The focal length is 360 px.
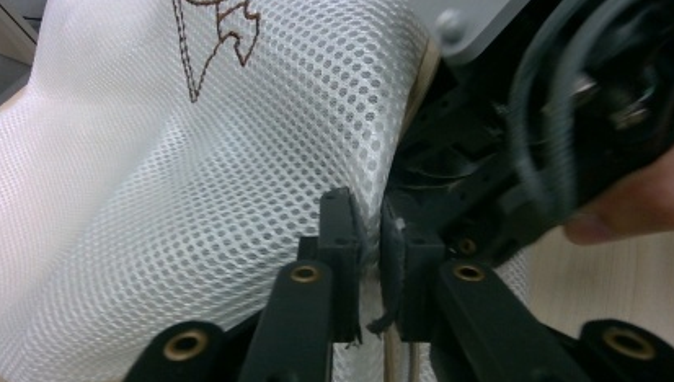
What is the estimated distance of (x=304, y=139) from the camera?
0.398ft

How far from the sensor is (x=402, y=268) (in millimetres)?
74

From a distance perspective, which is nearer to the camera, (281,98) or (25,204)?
(281,98)

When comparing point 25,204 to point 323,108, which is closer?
point 323,108

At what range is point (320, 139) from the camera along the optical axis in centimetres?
11.5

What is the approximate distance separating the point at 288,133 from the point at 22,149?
11.98 inches

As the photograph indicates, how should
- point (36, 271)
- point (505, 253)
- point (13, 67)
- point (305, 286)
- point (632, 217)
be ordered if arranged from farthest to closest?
point (13, 67)
point (36, 271)
point (505, 253)
point (632, 217)
point (305, 286)

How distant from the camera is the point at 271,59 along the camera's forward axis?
0.452ft

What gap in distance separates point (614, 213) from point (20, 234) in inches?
14.32

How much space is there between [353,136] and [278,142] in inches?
1.52

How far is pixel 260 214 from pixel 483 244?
0.078 metres

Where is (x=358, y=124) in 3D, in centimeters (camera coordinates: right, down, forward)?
(0.6, -1.9, 10.4)

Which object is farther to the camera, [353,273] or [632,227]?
[632,227]

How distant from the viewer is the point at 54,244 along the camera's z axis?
0.258 metres

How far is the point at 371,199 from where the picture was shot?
0.319 feet

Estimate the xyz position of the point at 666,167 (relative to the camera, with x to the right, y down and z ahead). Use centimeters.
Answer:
(9.1, -0.6, 9.7)

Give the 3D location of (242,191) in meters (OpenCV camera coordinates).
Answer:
(-0.034, 0.000, 0.129)

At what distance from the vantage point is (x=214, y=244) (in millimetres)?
117

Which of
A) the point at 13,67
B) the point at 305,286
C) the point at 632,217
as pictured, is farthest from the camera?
the point at 13,67

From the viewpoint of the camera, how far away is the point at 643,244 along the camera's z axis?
0.730ft

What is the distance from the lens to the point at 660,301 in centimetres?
20.5
